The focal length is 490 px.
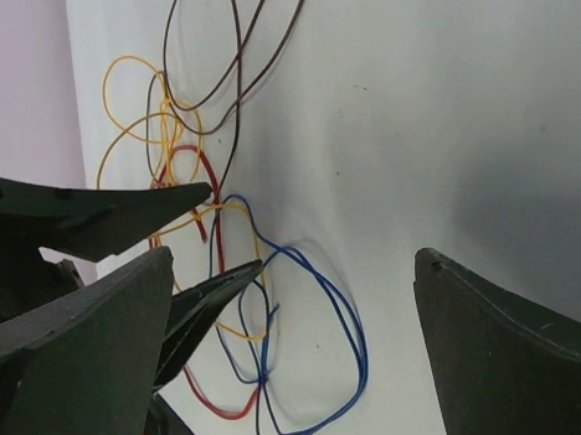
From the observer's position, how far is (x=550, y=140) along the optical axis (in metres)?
0.123

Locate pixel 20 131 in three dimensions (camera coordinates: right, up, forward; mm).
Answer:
(-446, 142, 797)

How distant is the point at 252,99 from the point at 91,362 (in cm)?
19.5

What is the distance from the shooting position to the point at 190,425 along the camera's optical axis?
1.467 feet

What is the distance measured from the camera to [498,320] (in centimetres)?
8.8

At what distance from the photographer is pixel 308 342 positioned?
24.4 cm

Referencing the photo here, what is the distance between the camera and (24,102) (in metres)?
0.799

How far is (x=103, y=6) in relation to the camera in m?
0.550

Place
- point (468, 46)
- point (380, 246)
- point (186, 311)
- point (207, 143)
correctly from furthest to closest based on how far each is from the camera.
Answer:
1. point (207, 143)
2. point (186, 311)
3. point (380, 246)
4. point (468, 46)

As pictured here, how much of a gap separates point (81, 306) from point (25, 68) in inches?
33.55

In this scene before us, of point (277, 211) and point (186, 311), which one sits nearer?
point (186, 311)

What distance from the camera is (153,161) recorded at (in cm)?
44.3

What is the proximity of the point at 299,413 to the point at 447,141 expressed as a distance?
0.174 metres

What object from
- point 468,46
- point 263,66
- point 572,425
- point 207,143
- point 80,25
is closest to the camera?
point 572,425

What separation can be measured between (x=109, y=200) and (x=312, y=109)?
105 millimetres

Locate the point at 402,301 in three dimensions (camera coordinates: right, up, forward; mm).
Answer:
(42, -31, 180)

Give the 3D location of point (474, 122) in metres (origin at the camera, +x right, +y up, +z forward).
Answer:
(0.055, 0.028, 0.142)

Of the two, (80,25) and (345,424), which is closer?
(345,424)

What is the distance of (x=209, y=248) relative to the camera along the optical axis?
345mm

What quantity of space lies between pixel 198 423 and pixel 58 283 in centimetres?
24.6

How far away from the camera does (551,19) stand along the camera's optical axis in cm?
11.9

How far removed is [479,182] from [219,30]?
204mm

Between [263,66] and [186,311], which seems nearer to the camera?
[186,311]
